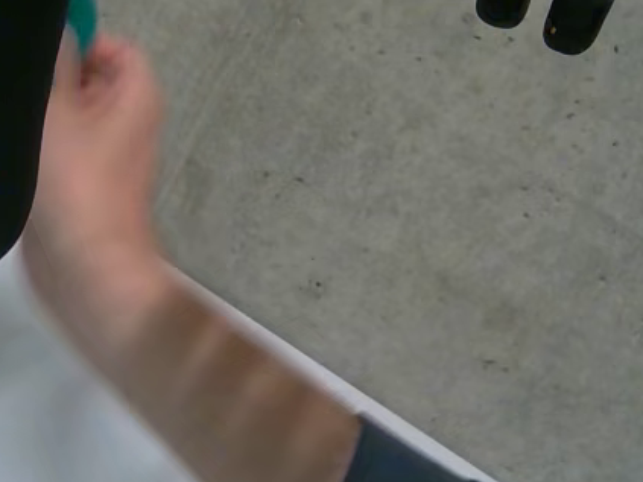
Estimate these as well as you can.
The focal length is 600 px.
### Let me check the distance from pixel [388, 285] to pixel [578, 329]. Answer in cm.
19.9

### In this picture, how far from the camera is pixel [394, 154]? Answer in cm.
63.0

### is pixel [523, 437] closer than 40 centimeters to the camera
no

